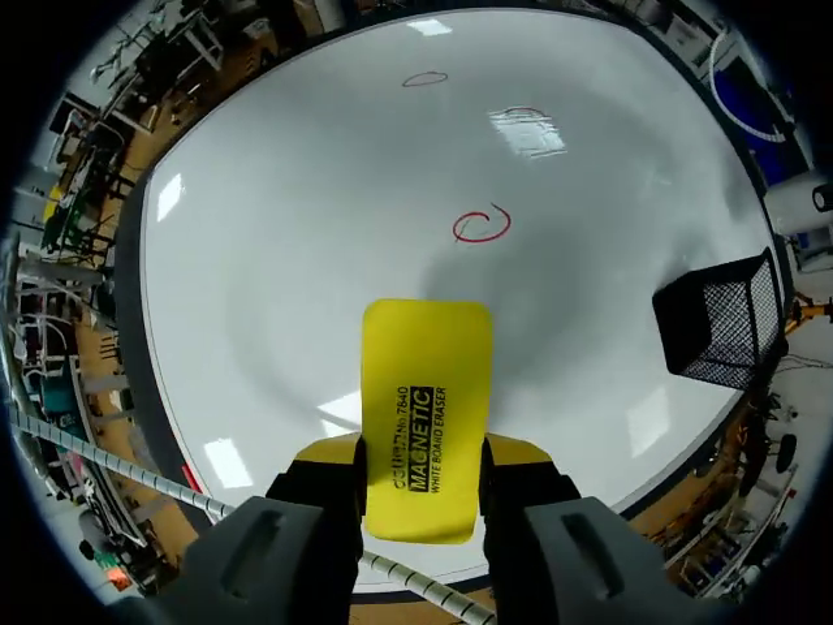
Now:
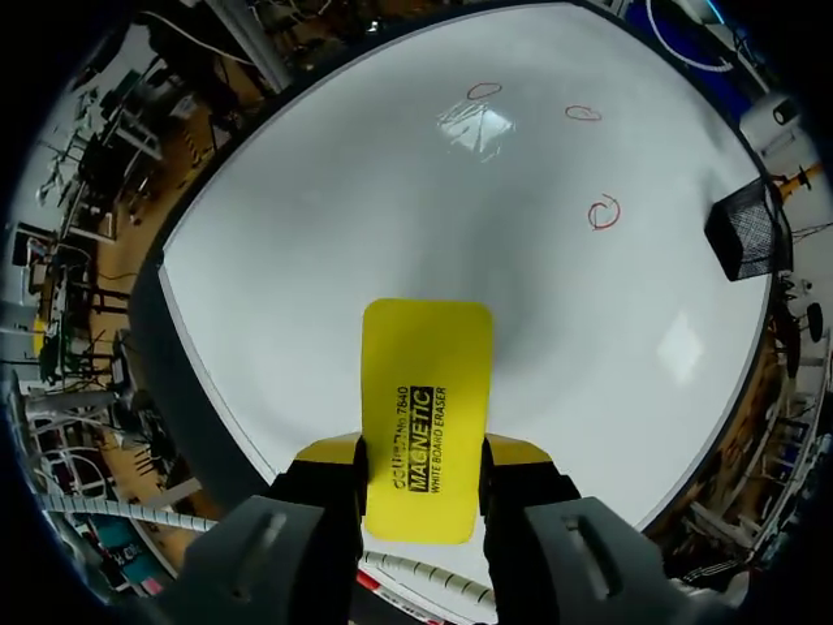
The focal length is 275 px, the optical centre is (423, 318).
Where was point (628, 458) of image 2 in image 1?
hidden
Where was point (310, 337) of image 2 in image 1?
[199, 269]
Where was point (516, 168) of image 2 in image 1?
[396, 160]
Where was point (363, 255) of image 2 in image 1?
[246, 216]
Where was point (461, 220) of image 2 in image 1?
[318, 202]
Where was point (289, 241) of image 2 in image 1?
[214, 191]
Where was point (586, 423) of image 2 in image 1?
hidden
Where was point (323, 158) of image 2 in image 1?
[262, 126]
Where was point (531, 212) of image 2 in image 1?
[385, 207]
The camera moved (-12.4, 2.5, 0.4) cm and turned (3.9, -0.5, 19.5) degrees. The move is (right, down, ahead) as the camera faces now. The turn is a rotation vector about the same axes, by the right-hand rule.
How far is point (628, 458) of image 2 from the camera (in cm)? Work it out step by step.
Same point in image 1: hidden, so can't triangulate
Estimated depth: about 15.5 cm
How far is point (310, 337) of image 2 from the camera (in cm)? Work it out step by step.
Same point in image 1: (199, 269)
Lens distortion: too large to triangulate
Estimated depth: about 18.7 cm
